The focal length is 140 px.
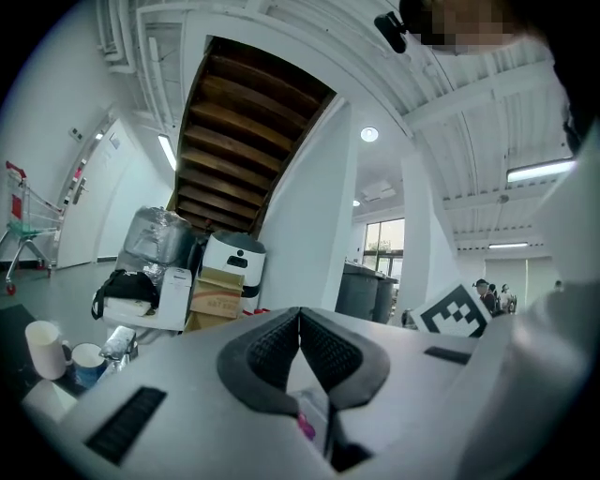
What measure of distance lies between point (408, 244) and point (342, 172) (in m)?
0.883

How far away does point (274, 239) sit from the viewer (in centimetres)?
151.8

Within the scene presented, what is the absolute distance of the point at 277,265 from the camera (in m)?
1.212

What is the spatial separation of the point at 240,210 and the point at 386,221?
7482 millimetres

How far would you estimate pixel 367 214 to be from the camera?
7388 millimetres

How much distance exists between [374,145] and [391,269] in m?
5.334

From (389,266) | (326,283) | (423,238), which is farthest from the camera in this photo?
(389,266)

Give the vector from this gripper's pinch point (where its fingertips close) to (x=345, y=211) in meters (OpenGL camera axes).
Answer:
(0.238, 0.198, -0.606)

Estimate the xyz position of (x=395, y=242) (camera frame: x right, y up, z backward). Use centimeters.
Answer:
(476.4, -17.3, -619.7)

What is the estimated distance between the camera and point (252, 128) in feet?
3.827

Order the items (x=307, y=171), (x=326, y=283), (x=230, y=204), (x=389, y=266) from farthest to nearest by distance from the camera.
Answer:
(x=389, y=266), (x=230, y=204), (x=307, y=171), (x=326, y=283)

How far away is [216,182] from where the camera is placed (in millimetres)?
1593

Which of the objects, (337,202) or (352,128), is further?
(352,128)

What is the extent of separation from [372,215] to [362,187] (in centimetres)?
190.5

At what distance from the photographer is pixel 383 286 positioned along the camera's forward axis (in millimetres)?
1216

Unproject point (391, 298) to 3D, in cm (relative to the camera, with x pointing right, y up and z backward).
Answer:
(101.2, -65.5, -131.6)

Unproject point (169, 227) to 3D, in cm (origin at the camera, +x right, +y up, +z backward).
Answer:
(-105.8, 9.4, -91.3)

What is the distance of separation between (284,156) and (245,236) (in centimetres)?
102.1

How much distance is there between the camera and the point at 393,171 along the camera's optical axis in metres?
4.668

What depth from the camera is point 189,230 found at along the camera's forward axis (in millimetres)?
1158

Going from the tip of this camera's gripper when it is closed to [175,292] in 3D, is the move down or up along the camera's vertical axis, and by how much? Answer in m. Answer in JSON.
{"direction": "down", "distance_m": 0.255}

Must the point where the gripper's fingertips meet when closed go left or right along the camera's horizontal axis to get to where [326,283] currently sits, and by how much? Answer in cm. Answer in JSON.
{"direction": "right", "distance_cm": 12.1}

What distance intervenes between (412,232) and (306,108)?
1545mm

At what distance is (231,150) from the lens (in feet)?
4.193

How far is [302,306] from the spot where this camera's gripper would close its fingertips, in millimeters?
688

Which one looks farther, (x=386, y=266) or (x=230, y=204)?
(x=386, y=266)
